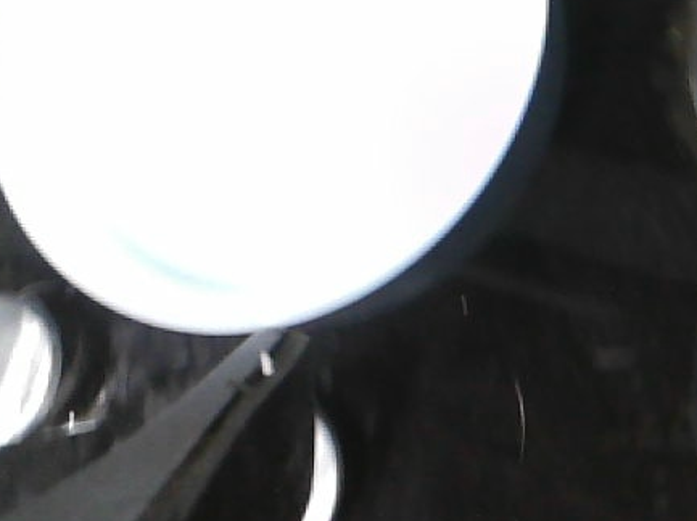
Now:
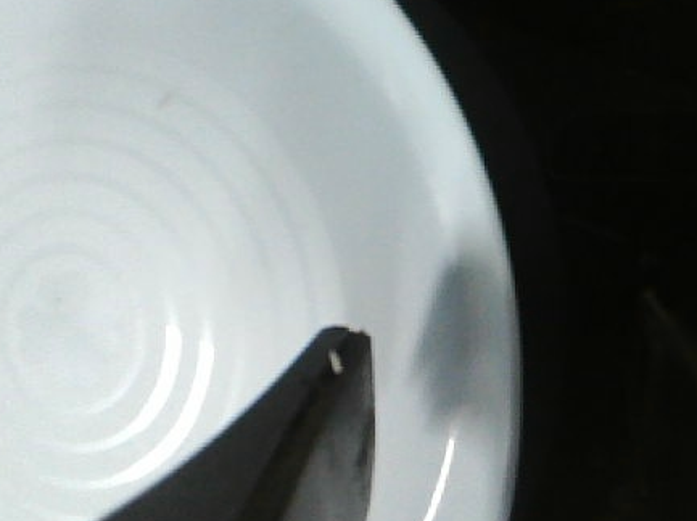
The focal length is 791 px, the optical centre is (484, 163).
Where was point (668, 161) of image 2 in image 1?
out of view
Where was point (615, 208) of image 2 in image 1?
out of view
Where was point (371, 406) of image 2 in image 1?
on the gripper
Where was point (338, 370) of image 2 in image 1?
on the gripper
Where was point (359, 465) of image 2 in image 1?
on the gripper
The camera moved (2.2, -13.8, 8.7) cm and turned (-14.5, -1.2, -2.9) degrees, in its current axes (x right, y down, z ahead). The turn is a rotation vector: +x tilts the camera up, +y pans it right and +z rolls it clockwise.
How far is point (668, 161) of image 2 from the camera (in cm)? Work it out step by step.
Match in image 1: out of view, so can't triangulate
Estimated depth ≈ 13.6 cm
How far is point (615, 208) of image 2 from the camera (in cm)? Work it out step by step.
Match in image 1: out of view, so can't triangulate
Estimated depth ≈ 13.8 cm
